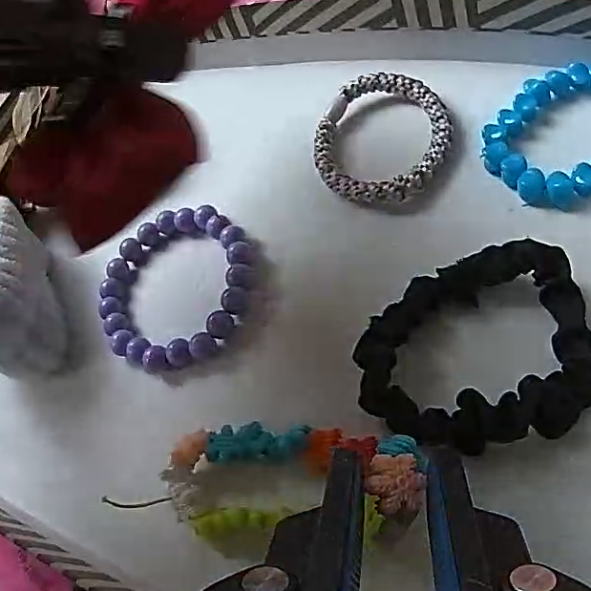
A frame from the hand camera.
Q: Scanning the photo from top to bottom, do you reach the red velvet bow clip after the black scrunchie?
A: no
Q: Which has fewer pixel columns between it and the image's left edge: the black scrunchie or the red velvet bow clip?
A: the red velvet bow clip
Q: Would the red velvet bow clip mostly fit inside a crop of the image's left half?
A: yes
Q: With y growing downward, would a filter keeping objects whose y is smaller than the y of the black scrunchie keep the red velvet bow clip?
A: yes
